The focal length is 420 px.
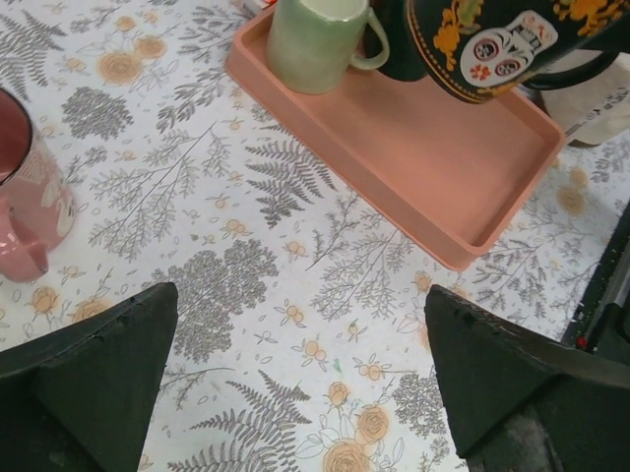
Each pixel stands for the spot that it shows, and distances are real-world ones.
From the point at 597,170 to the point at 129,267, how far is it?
0.566 m

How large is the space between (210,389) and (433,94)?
1.307 feet

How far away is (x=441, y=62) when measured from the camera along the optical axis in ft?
0.956

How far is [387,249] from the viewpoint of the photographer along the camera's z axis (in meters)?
0.426

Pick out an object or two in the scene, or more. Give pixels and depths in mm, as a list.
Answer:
- tray (436, 167): 461 mm
- green mug (318, 39): 383 mm
- skull mug (495, 39): 265 mm

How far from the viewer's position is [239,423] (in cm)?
33.4

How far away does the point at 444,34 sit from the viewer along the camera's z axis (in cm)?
27.9

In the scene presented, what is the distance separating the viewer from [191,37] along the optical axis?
17.89 inches

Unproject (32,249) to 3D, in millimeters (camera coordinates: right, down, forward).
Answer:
(-206, 10, 300)

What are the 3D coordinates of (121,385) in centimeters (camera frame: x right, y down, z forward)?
(-4.8, 3.7, 10.3)

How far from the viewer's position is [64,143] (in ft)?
1.234

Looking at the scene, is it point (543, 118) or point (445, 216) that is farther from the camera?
point (543, 118)

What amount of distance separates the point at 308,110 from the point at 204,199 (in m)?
0.133

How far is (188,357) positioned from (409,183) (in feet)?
0.897

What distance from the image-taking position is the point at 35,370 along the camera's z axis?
0.234ft

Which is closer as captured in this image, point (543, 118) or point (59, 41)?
point (59, 41)

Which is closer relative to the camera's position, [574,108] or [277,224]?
[277,224]

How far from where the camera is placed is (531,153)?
0.503 meters
